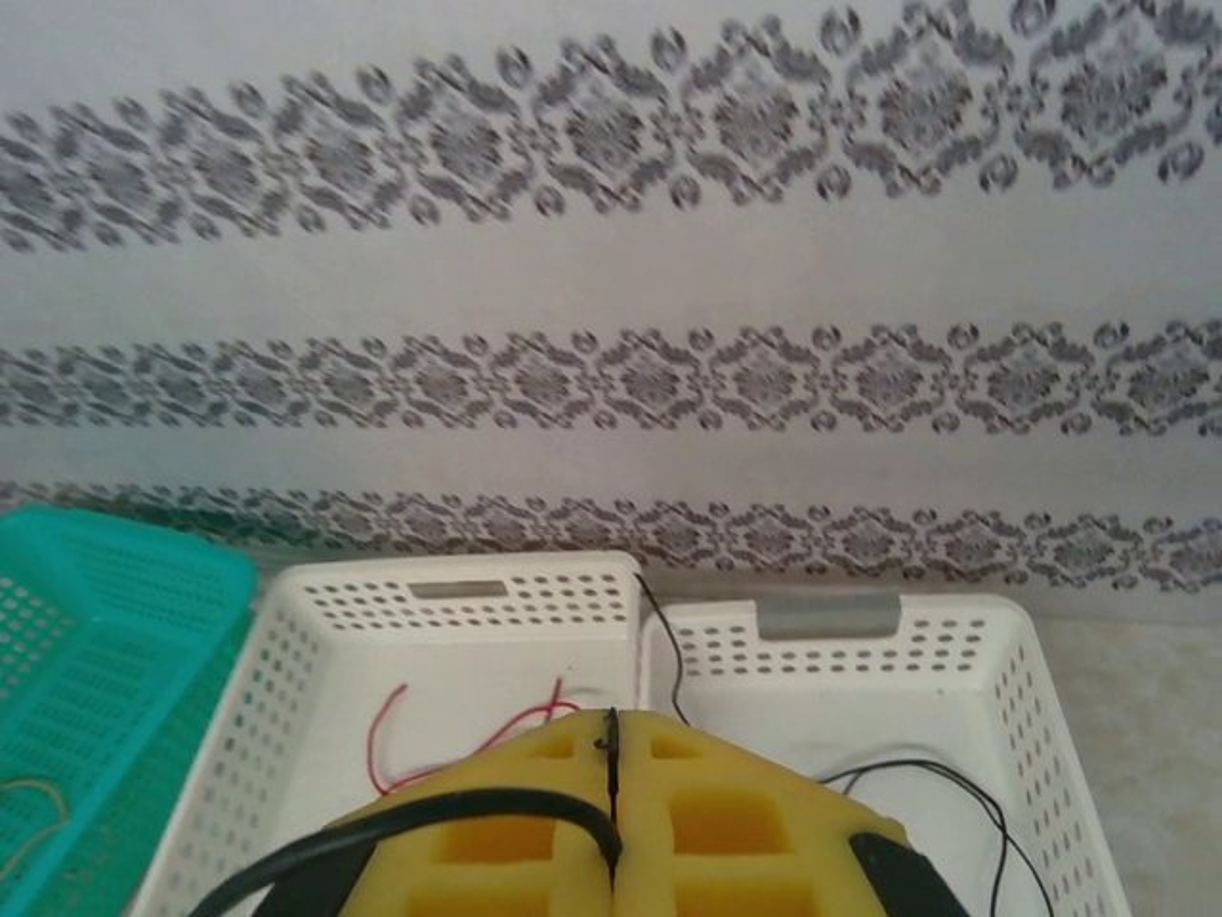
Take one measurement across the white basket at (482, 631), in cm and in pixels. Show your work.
Physical span ≈ 15.1 cm
Opposite edges: (304, 566), (400, 772)
Span in pixels = √((400 − 304)² + (772 − 566)²) = 227 px
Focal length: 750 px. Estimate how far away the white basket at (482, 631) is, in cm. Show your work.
Distance from the camera = focal length × physical span / span in pixels = 750 × 15.1 / 227 = 49.9 cm
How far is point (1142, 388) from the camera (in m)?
0.343
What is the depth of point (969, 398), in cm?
36.4
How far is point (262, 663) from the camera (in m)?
0.481
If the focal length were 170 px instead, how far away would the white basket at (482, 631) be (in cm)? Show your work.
Distance from the camera = focal length × physical span / span in pixels = 170 × 15.1 / 227 = 11.3 cm
